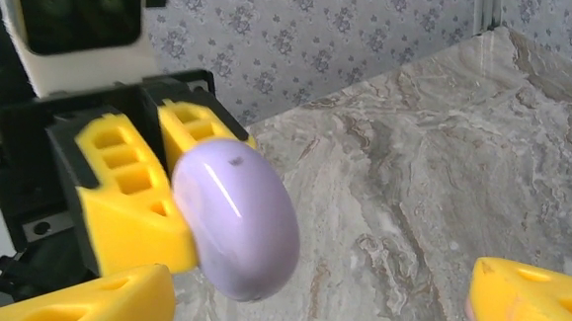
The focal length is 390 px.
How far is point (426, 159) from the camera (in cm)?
54.0
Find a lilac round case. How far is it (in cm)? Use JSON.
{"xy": [231, 198], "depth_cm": 10.1}
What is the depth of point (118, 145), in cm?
14.2
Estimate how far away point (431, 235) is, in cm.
45.2
